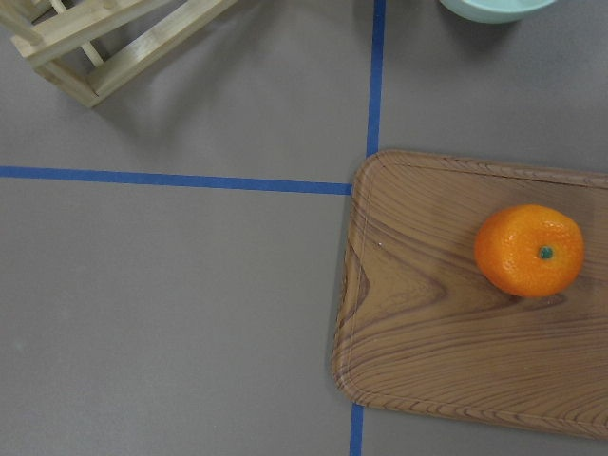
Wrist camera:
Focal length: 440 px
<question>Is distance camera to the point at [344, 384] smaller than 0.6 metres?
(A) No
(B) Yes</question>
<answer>B</answer>
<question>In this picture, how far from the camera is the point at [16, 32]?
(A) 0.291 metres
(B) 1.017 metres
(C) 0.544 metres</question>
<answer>A</answer>
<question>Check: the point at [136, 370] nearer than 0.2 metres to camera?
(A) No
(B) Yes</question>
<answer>A</answer>
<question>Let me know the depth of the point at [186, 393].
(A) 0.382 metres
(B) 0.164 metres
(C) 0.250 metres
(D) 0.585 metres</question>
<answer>A</answer>
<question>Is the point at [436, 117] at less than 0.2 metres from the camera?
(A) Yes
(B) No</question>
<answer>B</answer>
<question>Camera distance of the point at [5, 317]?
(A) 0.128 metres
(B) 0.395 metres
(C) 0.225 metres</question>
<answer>B</answer>
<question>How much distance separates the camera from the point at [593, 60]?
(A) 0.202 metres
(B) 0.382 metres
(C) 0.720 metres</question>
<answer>B</answer>
